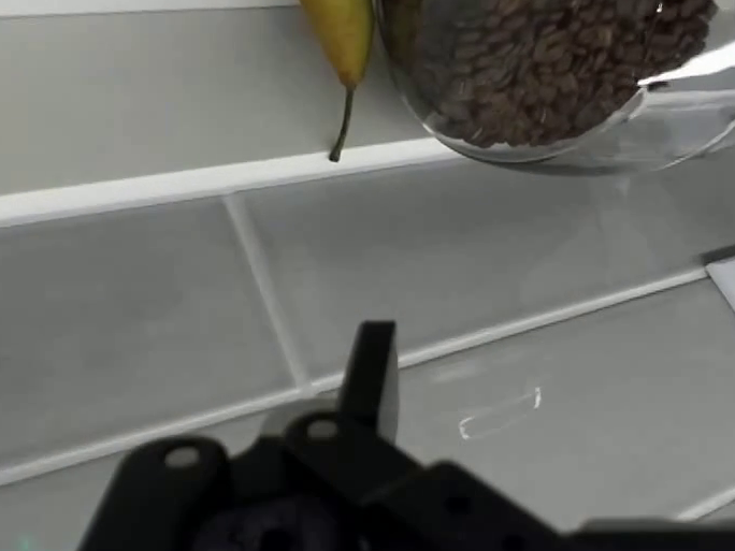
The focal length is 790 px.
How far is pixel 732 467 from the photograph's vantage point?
0.34 meters

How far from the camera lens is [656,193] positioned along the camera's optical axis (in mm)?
428

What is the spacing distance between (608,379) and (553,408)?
0.03 metres

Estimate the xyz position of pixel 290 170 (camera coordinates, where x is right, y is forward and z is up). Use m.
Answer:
(-0.034, 0.369, 0.049)

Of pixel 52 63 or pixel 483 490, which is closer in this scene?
pixel 483 490

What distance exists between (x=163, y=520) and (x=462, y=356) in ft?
0.84

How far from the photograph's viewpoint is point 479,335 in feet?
1.16

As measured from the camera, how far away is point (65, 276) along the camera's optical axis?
0.33m

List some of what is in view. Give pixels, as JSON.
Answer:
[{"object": "glass jar", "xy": [564, 22]}]

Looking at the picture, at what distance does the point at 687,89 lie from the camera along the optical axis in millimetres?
271

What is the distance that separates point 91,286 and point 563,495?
207 millimetres

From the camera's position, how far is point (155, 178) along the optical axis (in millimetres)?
341

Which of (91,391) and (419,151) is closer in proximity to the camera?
(91,391)

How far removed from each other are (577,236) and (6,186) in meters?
0.26

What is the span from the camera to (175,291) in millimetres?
332

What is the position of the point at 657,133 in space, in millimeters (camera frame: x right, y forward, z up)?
(110, 288, 54)

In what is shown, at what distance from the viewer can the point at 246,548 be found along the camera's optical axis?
0.12 meters

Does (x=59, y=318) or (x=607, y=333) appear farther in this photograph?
(x=607, y=333)
